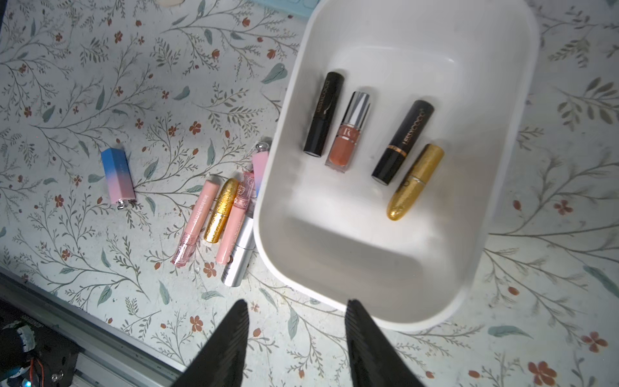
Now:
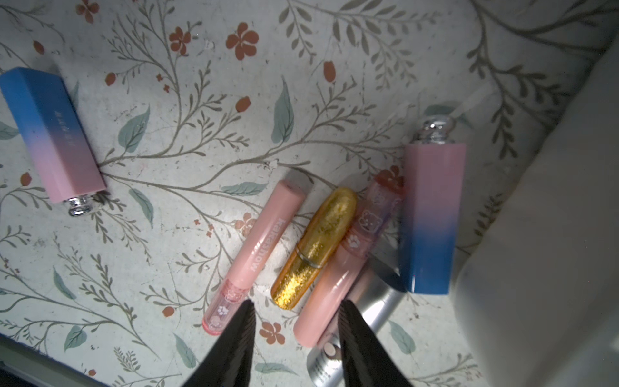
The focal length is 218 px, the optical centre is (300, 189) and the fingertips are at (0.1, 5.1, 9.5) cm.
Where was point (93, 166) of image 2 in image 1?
[131, 188]
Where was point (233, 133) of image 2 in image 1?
[191, 164]
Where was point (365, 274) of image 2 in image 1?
[243, 216]
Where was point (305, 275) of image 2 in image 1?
[218, 221]
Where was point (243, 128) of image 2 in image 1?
[195, 161]
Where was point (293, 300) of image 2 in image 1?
[214, 237]
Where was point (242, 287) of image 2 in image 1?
[191, 235]
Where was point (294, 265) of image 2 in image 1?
[214, 219]
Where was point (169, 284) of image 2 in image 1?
[159, 247]
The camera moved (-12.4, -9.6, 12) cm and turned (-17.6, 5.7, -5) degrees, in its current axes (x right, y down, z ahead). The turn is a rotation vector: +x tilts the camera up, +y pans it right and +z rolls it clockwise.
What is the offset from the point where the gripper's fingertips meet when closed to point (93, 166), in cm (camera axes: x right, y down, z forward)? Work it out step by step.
Match in image 1: (131, 188)
Lens distortion: small
Corrected for the turn = (131, 188) rotated by (17.6, -5.7, 5) degrees = (84, 97)
Parallax in y = 97 − 166 = -69 px
Pixels from centre = 97 − 189 = -92 px
Depth = (focal length × move down − pixels from centre × move ahead) / parallax = (218 × (-9.6) − (-92) × 12) / (-69) = (-2092.8 − (-1104)) / (-69) = -988.8 / (-69) = 14.3 cm
Right of the camera = (x − centre x) × depth / focal length = (93 − 300) × 14.3 / 218 = -13.6 cm
Down from the camera = (y − centre y) × depth / focal length = (166 − 189) × 14.3 / 218 = -1.5 cm
From the fingertips = (right, down, depth) − fingertips = (-13.6, -1.5, 14.3) − (0.1, 5.1, 9.5) = (-13.7, -6.6, 4.8) cm
Would the fingertips close on that exact spot? no
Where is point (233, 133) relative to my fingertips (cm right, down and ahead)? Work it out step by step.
Match in image 1: (191, 164)
Lens distortion: small
Corrected for the turn = (191, 164) rotated by (17.6, -5.7, 5) degrees = (156, 75)
Parallax in x = 156 − 233 = -77 px
Pixels from centre = 156 − 300 = -144 px
Depth = (focal length × move right − pixels from centre × move ahead) / parallax = (218 × (-12.4) − (-144) × 12) / (-77) = (-2703.2 − (-1728)) / (-77) = -975.2 / (-77) = 12.7 cm
Right of the camera ≈ -3.8 cm
Down from the camera ≈ -3.0 cm
From the fingertips = (right, down, depth) − fingertips = (-3.8, -3.0, 12.7) − (0.1, 5.1, 9.5) = (-3.9, -8.1, 3.2) cm
Would the fingertips close on that exact spot? no
